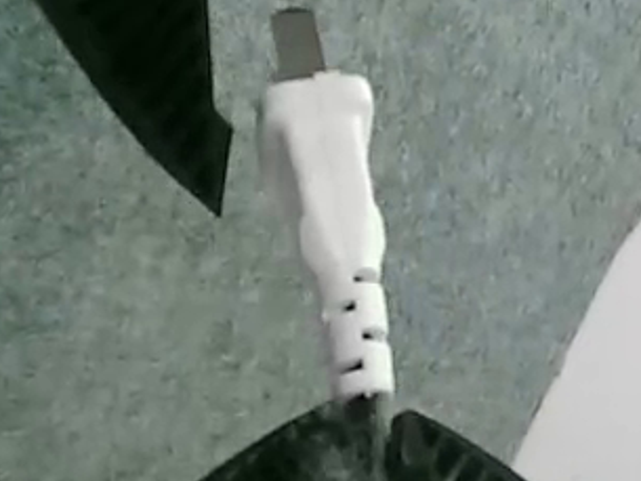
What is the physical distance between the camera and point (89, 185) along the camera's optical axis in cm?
34.0

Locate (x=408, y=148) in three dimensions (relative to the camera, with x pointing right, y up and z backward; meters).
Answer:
(0.040, 0.042, -0.426)

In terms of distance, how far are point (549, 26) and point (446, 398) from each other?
0.643 feet

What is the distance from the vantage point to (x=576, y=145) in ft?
1.646

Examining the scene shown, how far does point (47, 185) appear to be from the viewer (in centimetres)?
33.1

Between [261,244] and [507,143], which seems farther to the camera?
[507,143]

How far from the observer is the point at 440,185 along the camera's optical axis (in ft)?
1.461

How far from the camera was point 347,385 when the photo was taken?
4.68 inches

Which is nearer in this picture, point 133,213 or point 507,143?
point 133,213

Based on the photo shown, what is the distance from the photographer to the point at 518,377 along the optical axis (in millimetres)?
523

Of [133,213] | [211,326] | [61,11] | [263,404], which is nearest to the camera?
[61,11]

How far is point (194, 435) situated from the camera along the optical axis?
392mm

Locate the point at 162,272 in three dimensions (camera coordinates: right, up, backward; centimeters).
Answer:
(-5.8, -1.2, -36.5)

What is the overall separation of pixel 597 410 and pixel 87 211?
31.5 cm

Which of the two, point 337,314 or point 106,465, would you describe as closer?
point 337,314

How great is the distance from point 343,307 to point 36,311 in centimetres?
24.4

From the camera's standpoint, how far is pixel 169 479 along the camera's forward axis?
390mm

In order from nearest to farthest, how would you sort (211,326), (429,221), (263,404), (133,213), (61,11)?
1. (61,11)
2. (133,213)
3. (211,326)
4. (263,404)
5. (429,221)

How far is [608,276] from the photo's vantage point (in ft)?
1.811

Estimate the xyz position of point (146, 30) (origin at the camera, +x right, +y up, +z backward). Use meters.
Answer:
(-0.018, 0.022, -0.105)

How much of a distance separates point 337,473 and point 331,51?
289 mm

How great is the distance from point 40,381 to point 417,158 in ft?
0.611

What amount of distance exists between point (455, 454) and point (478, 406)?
39.9 cm
